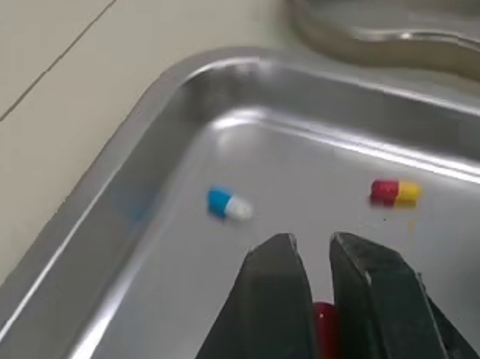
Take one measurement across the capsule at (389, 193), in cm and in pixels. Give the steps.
True span ~ 2.0 cm
Endpoints: (372, 193), (420, 193)
Span in the image = 420 - 372 = 48 px
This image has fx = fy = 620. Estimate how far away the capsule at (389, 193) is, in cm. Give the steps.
Distance from the camera = focal length * true span / span in the image = 620 * 2.0 / 48 = 25.8 cm
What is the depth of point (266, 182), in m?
0.258
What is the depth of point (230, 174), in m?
0.260
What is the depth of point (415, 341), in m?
0.069
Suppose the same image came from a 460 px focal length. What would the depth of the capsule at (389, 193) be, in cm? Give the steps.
Distance from the camera = focal length * true span / span in the image = 460 * 2.0 / 48 = 19.2 cm
